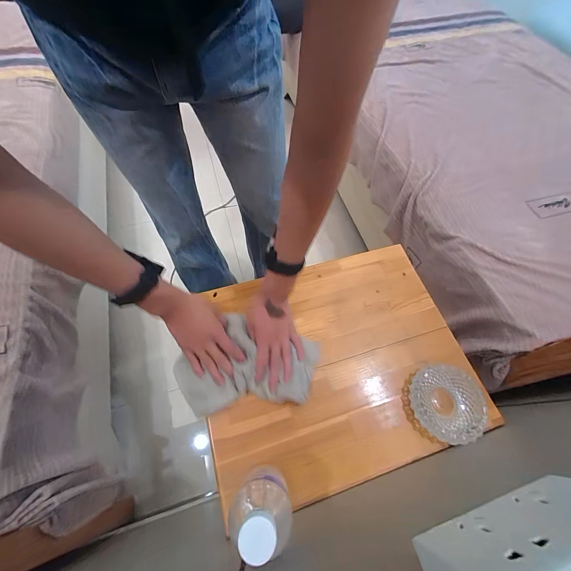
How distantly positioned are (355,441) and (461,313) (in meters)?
0.531

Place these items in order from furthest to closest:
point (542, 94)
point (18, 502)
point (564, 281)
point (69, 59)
point (542, 94) > point (564, 281) > point (18, 502) > point (69, 59)

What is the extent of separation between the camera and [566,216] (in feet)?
3.309

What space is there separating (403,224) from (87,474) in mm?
1130

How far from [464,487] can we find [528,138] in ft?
4.452

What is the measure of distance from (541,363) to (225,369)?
0.714 metres

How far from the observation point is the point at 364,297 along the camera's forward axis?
589 millimetres

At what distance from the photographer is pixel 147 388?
103.7 cm

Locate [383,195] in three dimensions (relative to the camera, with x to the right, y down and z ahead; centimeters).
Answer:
(36.7, -33.4, 102.2)

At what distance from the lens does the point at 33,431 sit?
557 millimetres

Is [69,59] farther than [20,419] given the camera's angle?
No

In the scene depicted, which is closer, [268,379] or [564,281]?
[268,379]

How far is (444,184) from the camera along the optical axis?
0.911 meters

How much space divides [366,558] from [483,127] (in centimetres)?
147.8

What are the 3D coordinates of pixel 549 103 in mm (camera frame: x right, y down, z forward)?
(1160, -801, 1206)

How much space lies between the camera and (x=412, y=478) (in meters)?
0.472

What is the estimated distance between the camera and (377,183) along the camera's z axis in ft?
3.434

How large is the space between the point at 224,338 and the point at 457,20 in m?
2.135

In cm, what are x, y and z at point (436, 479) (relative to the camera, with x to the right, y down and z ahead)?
(24.8, 31.8, 44.9)

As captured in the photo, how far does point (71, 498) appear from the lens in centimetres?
57.9

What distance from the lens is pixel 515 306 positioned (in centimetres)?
68.3

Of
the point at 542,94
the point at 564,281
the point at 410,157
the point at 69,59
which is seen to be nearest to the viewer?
the point at 69,59

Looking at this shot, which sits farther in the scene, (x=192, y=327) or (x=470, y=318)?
(x=470, y=318)
